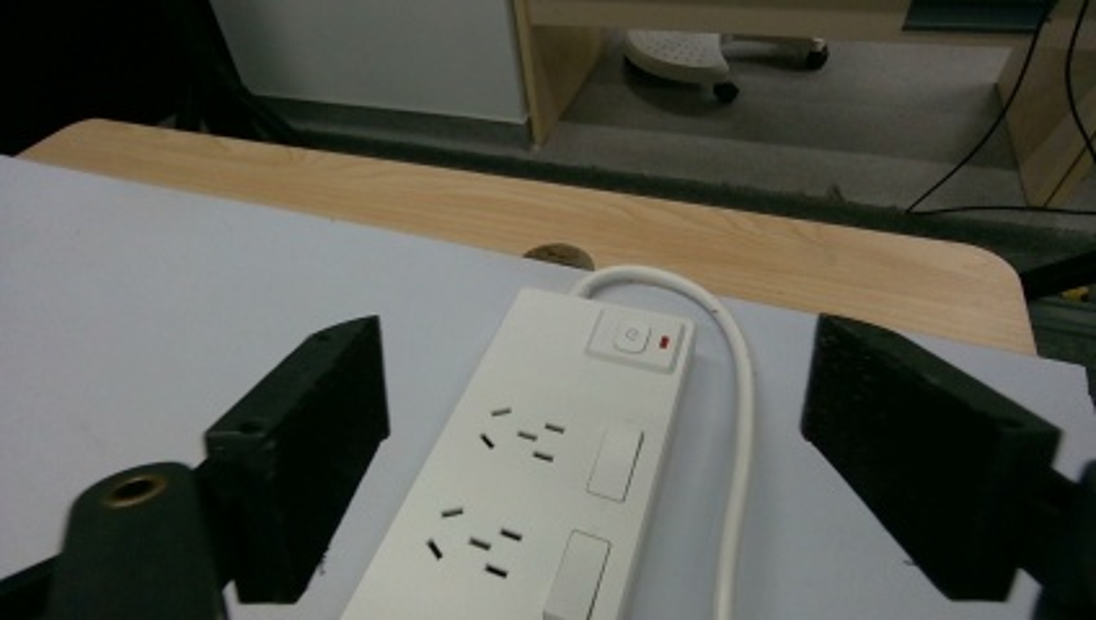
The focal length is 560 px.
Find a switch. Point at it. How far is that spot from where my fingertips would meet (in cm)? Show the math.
Where the fingertips would meet: at (591, 342), depth: about 11.2 cm
Switch: at (572, 595), depth: about 17.8 cm
Forward = object depth - fingertip depth = 17.8 - 11.2 = 6.6 cm
Right of the fingertips: about -0.1 cm
Down from the fingertips: about 8.4 cm
Straight-line distance = sqrt(forward^2 + right^2 + down^2) = sqrt(6.6^2 + (-0.1)^2 + 8.4^2) = 10.7 cm
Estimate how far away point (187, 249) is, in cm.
36.5
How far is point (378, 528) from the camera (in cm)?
22.5
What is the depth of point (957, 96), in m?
1.57
